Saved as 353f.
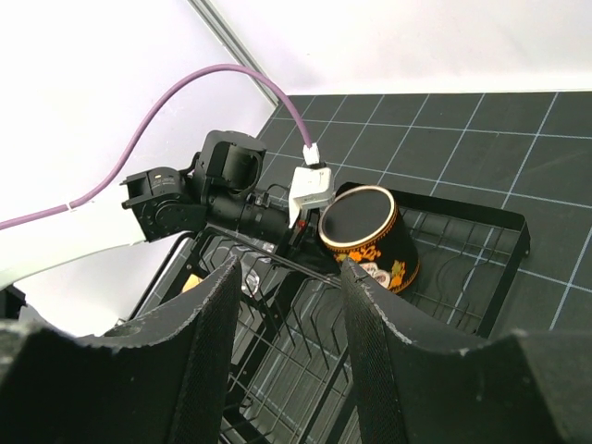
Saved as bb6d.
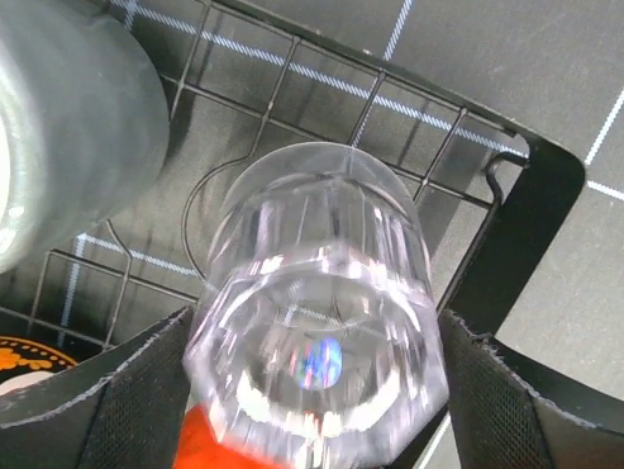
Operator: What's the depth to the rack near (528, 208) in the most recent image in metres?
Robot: The camera sees the rack near (528, 208) in the most recent image at a depth of 0.175 m.
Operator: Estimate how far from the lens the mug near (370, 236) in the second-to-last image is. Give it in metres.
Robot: Along the camera's viewing axis, the mug near (370, 236) in the second-to-last image is 0.416 m out.
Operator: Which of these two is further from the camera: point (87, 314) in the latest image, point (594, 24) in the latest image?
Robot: Given point (87, 314) in the latest image and point (594, 24) in the latest image, the farther one from the lens is point (87, 314) in the latest image.
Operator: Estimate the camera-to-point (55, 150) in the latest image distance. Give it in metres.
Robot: The z-distance from the camera to point (55, 150) in the latest image is 0.130 m.
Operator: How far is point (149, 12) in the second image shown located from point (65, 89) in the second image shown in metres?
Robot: A straight line from point (149, 12) in the second image shown to point (65, 89) in the second image shown would be 0.099 m long.
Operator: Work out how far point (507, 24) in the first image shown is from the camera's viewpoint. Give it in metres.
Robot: From the lens, point (507, 24) in the first image shown is about 0.521 m away.
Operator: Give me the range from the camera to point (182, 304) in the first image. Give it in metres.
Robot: The range from the camera to point (182, 304) in the first image is 0.095 m.
